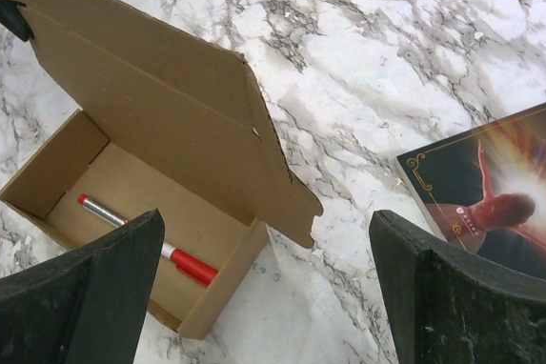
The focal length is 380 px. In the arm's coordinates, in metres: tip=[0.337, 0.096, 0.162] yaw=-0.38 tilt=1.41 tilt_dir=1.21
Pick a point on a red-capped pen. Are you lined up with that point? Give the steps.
Red-capped pen: at (195, 269)
Going straight down, the gripper lands at: (291, 296)
Error right in the picture ≈ -0.071 m
Error up in the picture ≈ 0.020 m
Picture right, in the arm's axes = (cos(yaw), sin(yaw)) = (cos(-0.38), sin(-0.38)) = (0.929, -0.371)
Picture up, in the arm's axes = (-sin(yaw), cos(yaw)) = (0.371, 0.929)
Move = error right * picture right + error up * picture up = -0.071 * (0.929, -0.371) + 0.020 * (0.371, 0.929) = (-0.059, 0.045) m
Target = tip + move = (0.337, 0.096) + (-0.059, 0.045) = (0.278, 0.141) m
Distance to move = sqrt((-0.059)^2 + 0.045^2) = 0.074 m
Lined up (within 0.02 m)? 0.074 >= 0.02, so no
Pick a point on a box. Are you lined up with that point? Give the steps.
Box: at (171, 133)
Going straight down, the gripper lands at: (291, 296)
Error right in the picture ≈ -0.067 m
Error up in the picture ≈ 0.082 m
Picture right, in the arm's axes = (cos(yaw), sin(yaw)) = (cos(-0.38), sin(-0.38)) = (0.929, -0.371)
Picture up, in the arm's axes = (-sin(yaw), cos(yaw)) = (0.371, 0.929)
Move = error right * picture right + error up * picture up = -0.067 * (0.929, -0.371) + 0.082 * (0.371, 0.929) = (-0.032, 0.101) m
Target = tip + move = (0.337, 0.096) + (-0.032, 0.101) = (0.305, 0.197) m
Distance to move = sqrt((-0.032)^2 + 0.101^2) = 0.106 m
Lined up (within 0.02 m)? 0.106 >= 0.02, so no
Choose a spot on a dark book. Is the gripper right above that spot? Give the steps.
Dark book: at (497, 189)
Going straight down, the gripper lands at: (291, 296)
Error right in the picture ≈ 0.164 m
Error up in the picture ≈ 0.072 m
Picture right, in the arm's axes = (cos(yaw), sin(yaw)) = (cos(-0.38), sin(-0.38)) = (0.929, -0.371)
Picture up, in the arm's axes = (-sin(yaw), cos(yaw)) = (0.371, 0.929)
Move = error right * picture right + error up * picture up = 0.164 * (0.929, -0.371) + 0.072 * (0.371, 0.929) = (0.179, 0.006) m
Target = tip + move = (0.337, 0.096) + (0.179, 0.006) = (0.516, 0.102) m
Distance to move = sqrt(0.179^2 + 0.006^2) = 0.179 m
Lined up (within 0.02 m)? 0.179 >= 0.02, so no
